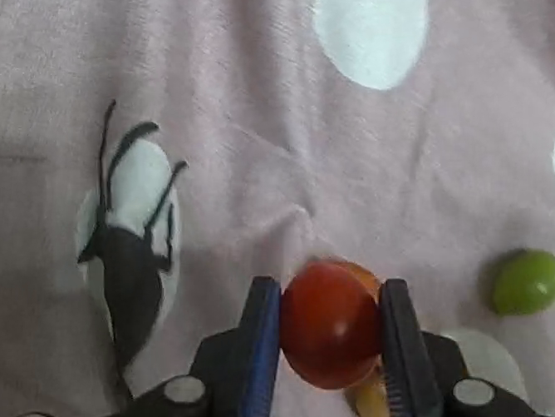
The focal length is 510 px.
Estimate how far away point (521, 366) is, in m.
0.238
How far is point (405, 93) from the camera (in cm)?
24.0
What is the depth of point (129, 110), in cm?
16.6
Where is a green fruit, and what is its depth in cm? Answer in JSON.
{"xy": [530, 281], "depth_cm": 24.2}
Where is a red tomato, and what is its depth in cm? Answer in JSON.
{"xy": [326, 315], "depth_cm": 10.9}
